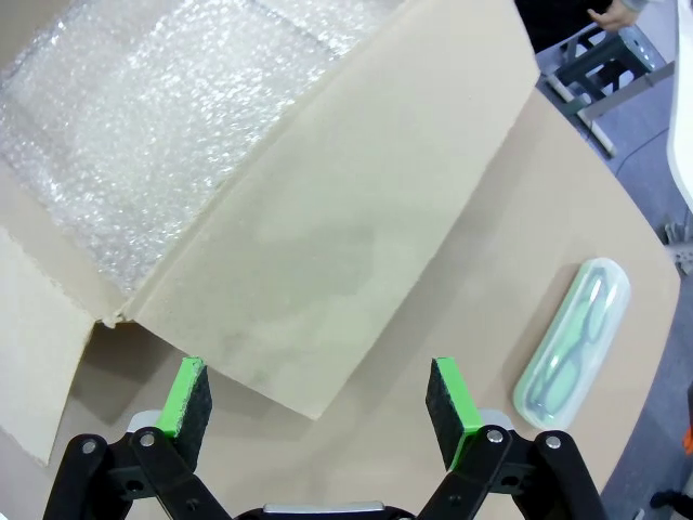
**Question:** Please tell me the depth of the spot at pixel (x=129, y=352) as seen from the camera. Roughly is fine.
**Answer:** Depth: 220 millimetres.

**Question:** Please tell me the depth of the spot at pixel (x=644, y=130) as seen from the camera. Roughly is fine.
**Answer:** Depth: 1739 millimetres.

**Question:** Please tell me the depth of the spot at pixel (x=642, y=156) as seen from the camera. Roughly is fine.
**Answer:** Depth: 1688 millimetres.

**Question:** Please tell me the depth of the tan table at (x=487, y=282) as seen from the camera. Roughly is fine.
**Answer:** Depth: 290 millimetres.

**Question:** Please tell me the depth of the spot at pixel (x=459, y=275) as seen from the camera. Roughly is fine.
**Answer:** Depth: 284 millimetres.

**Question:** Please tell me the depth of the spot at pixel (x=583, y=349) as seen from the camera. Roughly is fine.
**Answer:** Depth: 276 millimetres.

